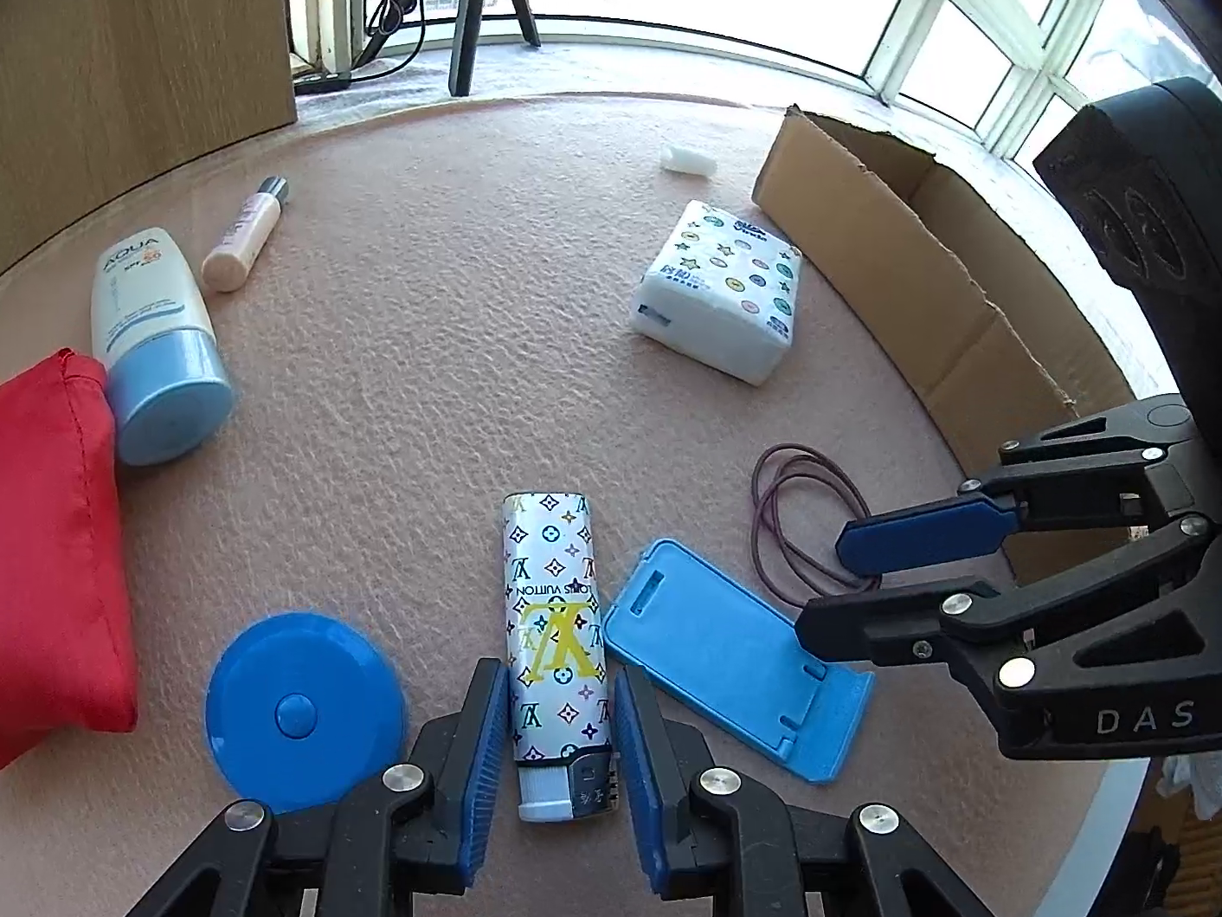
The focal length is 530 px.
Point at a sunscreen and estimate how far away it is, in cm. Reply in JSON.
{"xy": [157, 350], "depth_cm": 12.2}
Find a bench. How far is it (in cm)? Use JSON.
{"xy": [430, 397], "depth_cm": 15.9}
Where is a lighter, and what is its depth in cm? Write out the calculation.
Position in the image: (556, 631)
Opposite edges: (508, 659), (603, 653)
Size in pixels = √((603 − 508)² + (659 − 653)²) = 95 px
True size ≈ 2.2 cm
Distance = focal length × true size ÷ size in pixels = 530 × 2.2 ÷ 95 = 12.3 cm
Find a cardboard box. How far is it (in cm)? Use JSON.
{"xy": [932, 259], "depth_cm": 15.7}
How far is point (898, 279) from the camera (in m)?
0.18
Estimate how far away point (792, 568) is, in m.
0.15
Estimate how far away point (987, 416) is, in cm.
16.3
